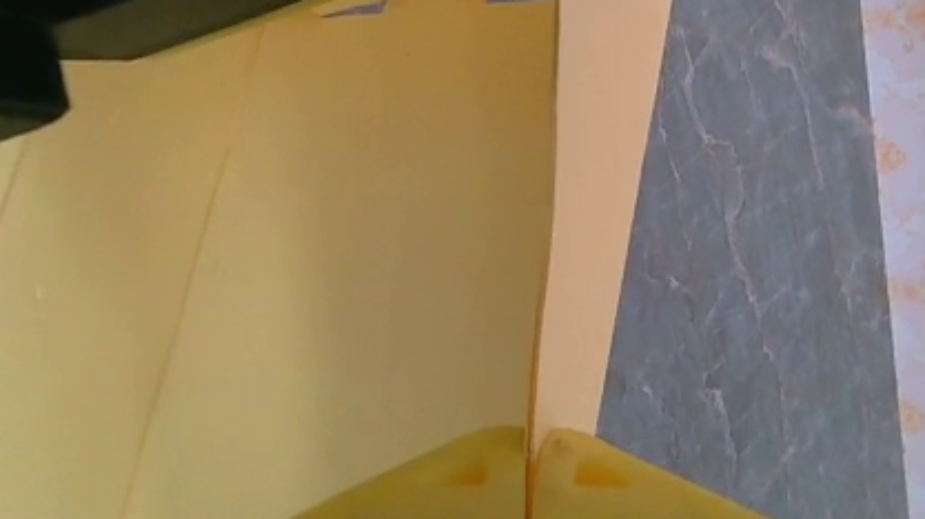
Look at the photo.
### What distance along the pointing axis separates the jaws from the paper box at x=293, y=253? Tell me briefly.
About 2.5 inches, forward only.

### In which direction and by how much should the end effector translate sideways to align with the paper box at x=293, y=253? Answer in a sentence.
That's 1.7 inches left.

